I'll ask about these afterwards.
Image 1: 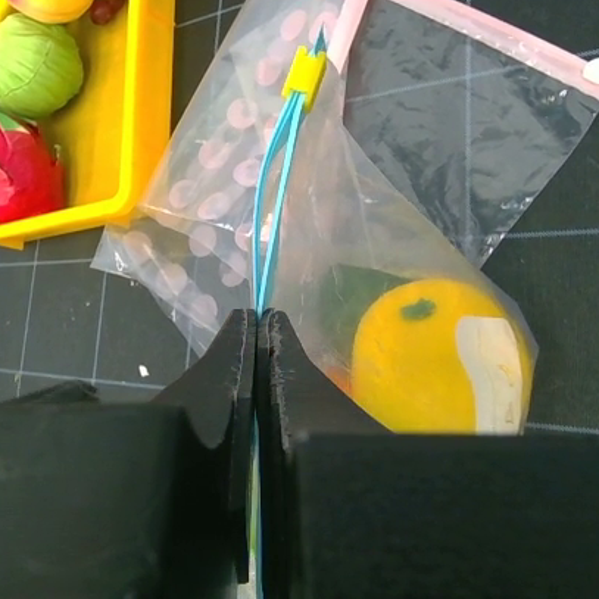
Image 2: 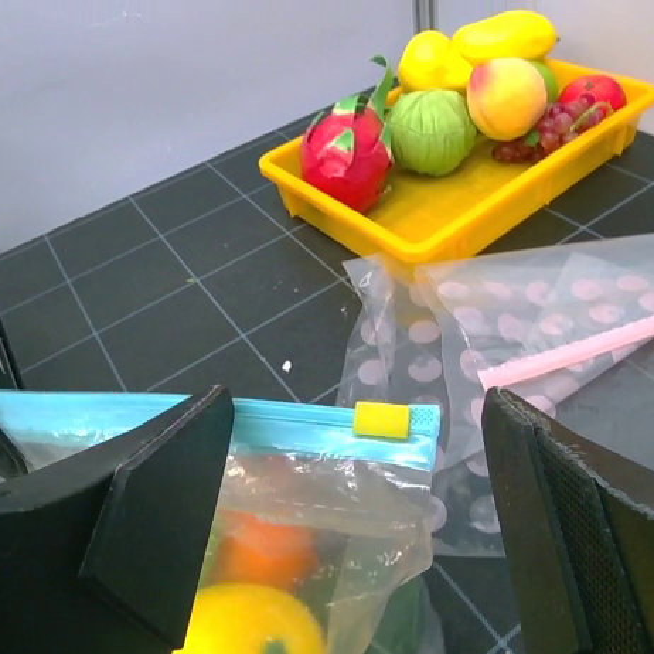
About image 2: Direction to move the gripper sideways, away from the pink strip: left.
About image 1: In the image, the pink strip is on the right.
